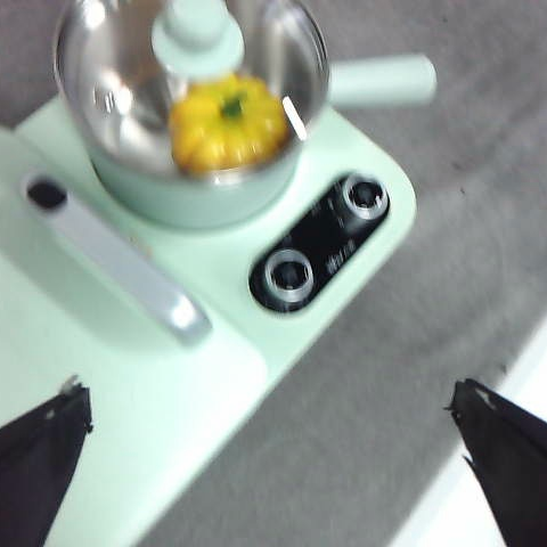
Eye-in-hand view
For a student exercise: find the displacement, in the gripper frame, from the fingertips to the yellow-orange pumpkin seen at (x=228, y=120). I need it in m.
left 0.030 / up 0.048 / forward 0.234
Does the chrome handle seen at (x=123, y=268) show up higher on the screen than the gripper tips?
yes
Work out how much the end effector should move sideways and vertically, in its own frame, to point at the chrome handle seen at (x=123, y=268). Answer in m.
left 0.084 / down 0.026
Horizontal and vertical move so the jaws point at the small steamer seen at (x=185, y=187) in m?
left 0.050 / up 0.016
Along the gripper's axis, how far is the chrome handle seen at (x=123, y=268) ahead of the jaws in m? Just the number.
0.162
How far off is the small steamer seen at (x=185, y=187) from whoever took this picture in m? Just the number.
0.286
